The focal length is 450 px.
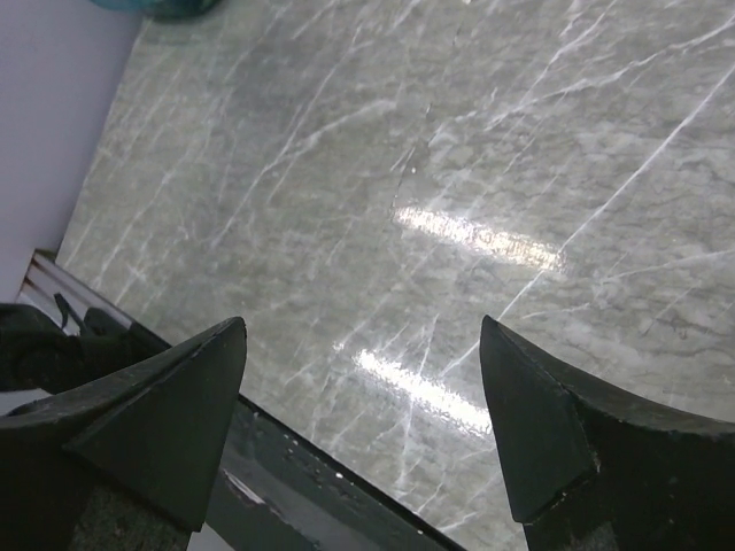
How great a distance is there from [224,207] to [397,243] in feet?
0.730

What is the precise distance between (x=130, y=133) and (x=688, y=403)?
684 millimetres

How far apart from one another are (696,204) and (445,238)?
0.171 meters

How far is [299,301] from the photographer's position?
427 millimetres

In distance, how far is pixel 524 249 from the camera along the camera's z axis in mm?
335

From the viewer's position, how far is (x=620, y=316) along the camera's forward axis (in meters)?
0.298

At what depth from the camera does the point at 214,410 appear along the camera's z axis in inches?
4.74

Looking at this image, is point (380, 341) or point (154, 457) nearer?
point (154, 457)

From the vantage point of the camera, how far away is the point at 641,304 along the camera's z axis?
11.53 inches

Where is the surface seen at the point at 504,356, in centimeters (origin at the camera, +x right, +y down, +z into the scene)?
(3.3, 2.2, 11.8)

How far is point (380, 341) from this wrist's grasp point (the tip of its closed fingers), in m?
0.234

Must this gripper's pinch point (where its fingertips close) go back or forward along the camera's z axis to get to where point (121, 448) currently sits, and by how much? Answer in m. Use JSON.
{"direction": "back", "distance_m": 0.071}

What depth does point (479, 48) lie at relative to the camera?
379mm

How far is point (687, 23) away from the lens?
1.007 feet

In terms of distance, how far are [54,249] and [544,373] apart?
808mm

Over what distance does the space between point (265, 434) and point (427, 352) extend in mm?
178

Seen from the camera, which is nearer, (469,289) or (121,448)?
(121,448)

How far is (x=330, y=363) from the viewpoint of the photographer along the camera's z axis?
0.400 m

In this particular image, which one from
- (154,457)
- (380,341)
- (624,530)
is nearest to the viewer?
(624,530)

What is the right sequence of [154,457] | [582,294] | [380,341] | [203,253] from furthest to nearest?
1. [203,253]
2. [380,341]
3. [582,294]
4. [154,457]

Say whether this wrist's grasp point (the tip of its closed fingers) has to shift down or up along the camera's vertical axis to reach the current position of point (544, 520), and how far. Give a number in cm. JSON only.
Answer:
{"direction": "down", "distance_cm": 3.2}

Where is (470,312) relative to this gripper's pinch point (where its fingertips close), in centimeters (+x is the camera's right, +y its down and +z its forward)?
(7.7, 1.2, 19.8)

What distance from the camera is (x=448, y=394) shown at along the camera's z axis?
345mm

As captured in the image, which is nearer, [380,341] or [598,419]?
[598,419]

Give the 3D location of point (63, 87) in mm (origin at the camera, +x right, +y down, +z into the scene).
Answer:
(-445, -264, 634)

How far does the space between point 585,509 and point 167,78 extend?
2.210 feet

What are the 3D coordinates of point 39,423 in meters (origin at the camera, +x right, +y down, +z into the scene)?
(-0.049, 0.022, 0.065)
